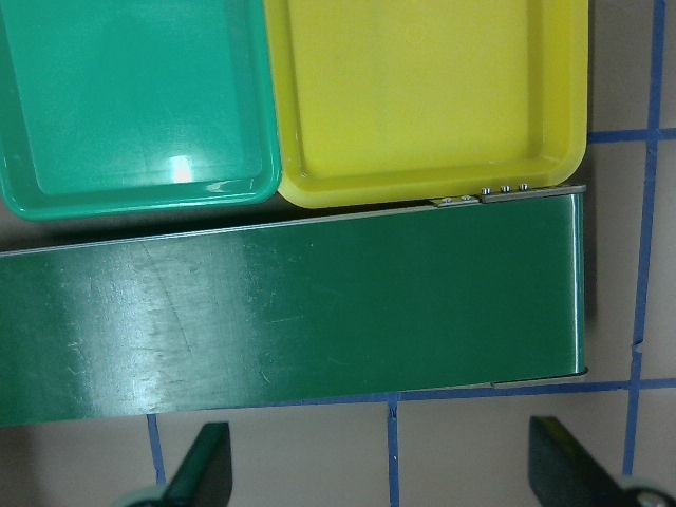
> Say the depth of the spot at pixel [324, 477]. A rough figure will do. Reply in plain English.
It's about 50 centimeters away.
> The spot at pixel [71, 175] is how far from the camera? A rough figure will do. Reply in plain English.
The camera is 44 centimeters from the spot at pixel [71, 175].
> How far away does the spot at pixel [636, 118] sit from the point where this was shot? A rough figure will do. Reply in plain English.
It's roughly 43 centimeters from the lens.
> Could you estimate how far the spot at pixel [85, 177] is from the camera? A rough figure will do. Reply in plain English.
44 centimeters, roughly.
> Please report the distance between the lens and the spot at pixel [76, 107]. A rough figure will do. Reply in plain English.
Approximately 43 centimeters.
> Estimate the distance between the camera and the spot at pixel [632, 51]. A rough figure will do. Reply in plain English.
Estimated at 41 centimeters.
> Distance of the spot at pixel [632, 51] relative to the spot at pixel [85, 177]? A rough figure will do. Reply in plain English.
About 49 centimeters, straight-line.
